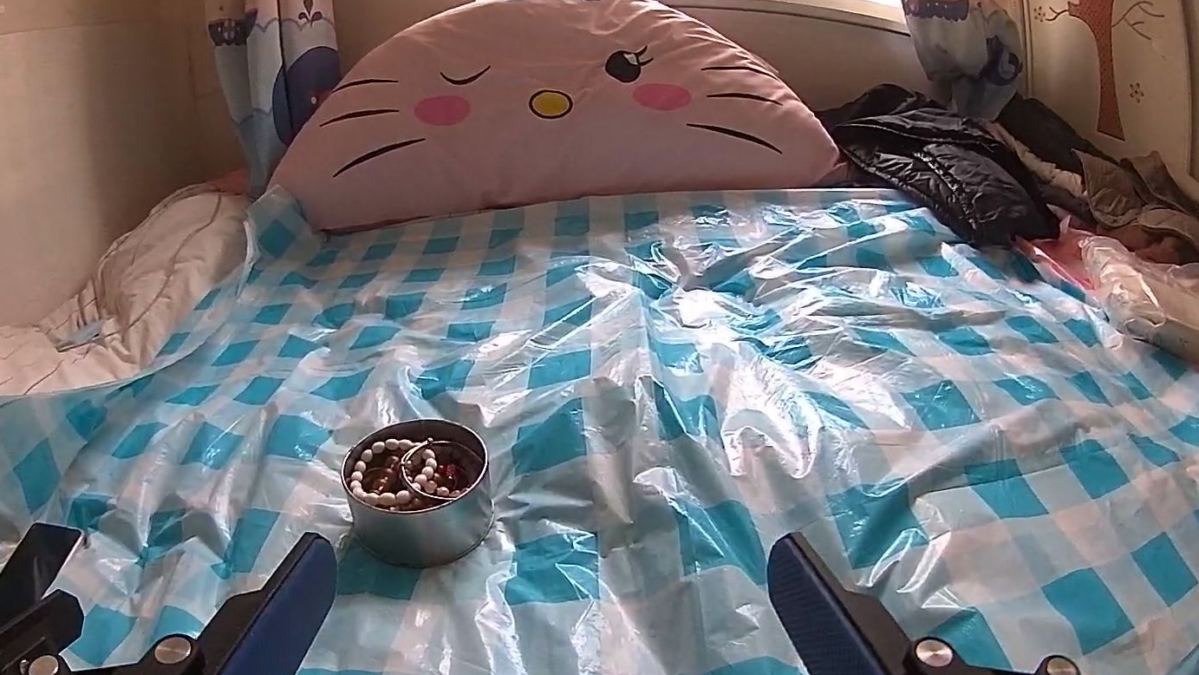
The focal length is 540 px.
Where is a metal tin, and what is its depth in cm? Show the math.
Pixel: (415, 538)
Endpoints: (347, 501), (490, 485)
Span in pixels = sqrt((490 - 347)**2 + (501 - 485)**2) = 144 px
Real span ~ 9.0 cm
Depth = focal length * real span / span in pixels = 540 * 9.0 / 144 = 33.8 cm
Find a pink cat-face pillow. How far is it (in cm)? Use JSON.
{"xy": [517, 100], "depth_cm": 84.4}
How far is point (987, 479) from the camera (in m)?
0.266
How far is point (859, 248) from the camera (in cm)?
61.7
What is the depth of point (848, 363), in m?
0.420
